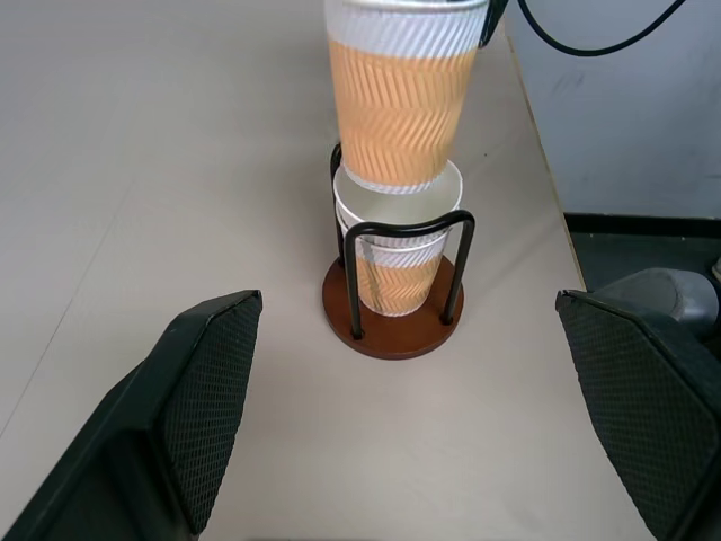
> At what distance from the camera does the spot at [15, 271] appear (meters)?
Depth: 0.349 meters.
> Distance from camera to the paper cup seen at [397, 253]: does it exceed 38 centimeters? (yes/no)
No.
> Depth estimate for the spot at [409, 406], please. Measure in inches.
The camera is 10.9 inches from the spot at [409, 406].
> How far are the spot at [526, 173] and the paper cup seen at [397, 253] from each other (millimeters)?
~214 millimeters
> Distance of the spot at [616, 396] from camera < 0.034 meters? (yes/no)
No.
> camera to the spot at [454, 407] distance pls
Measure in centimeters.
Close to 27.6 centimeters.
